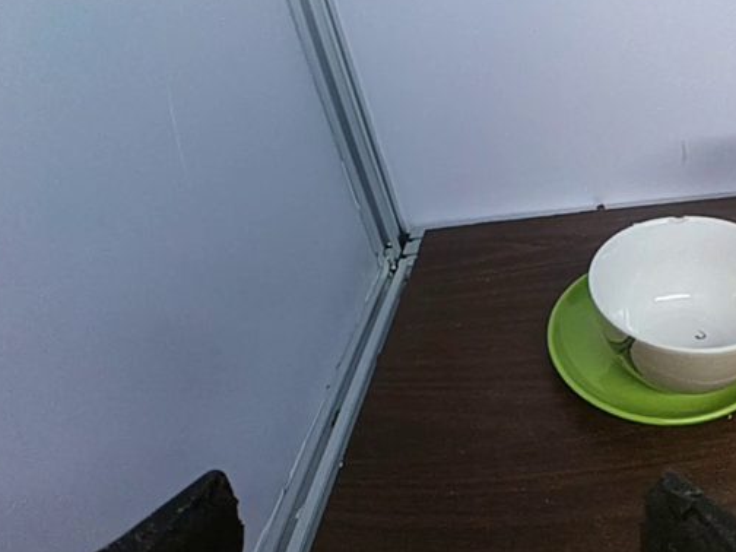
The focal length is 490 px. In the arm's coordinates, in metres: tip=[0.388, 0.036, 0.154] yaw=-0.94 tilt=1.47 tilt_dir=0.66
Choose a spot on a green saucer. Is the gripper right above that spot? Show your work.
Green saucer: pixel (587, 365)
Spot straight below the gripper: below the picture
Offset right in the picture ≈ 0.060 m
Offset up in the picture ≈ 0.153 m
Picture right, in the arm's axes = (cos(yaw), sin(yaw)) = (cos(-0.94), sin(-0.94)) = (0.590, -0.808)
Picture up, in the arm's axes = (-sin(yaw), cos(yaw)) = (0.808, 0.590)
Move = offset right × picture right + offset up × picture up = 0.060 × (0.590, -0.808) + 0.153 × (0.808, 0.590) = (0.159, 0.042) m
Target = tip + move = (0.388, 0.036) + (0.159, 0.042) = (0.547, 0.078) m
Distance to move = √(0.159² + 0.042²) = 0.164 m
Lined up (within 0.02 m)? 0.164 ≥ 0.02, so no
